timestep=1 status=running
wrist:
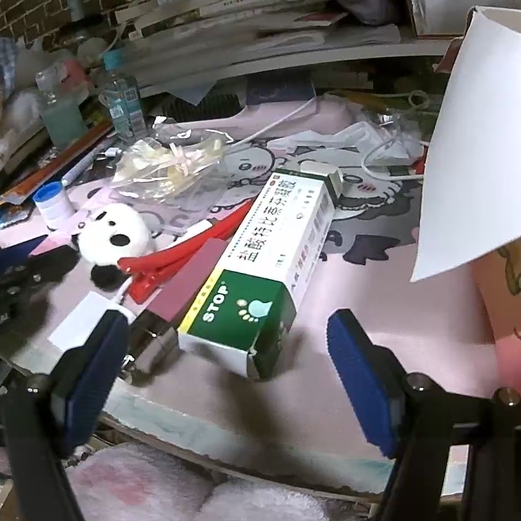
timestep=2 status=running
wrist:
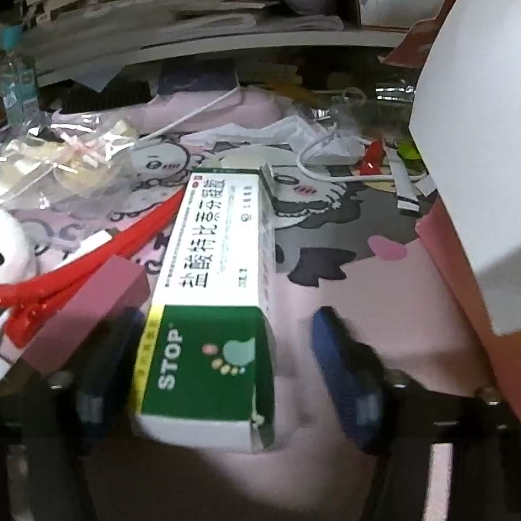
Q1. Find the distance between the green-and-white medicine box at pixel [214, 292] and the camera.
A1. It's roughly 112 millimeters from the lens.

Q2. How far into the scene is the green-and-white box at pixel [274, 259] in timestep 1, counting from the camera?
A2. Close to 166 millimeters.

